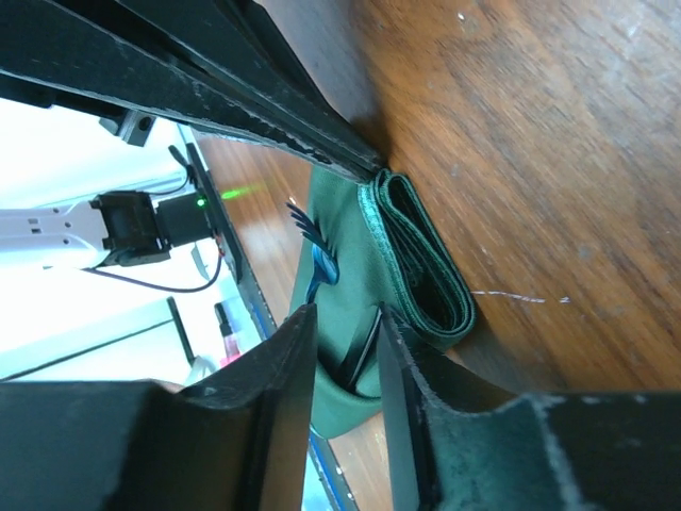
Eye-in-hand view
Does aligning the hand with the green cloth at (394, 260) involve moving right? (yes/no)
Yes.

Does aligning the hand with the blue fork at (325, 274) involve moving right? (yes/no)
No.

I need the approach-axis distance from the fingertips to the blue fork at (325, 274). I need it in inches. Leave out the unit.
1.7

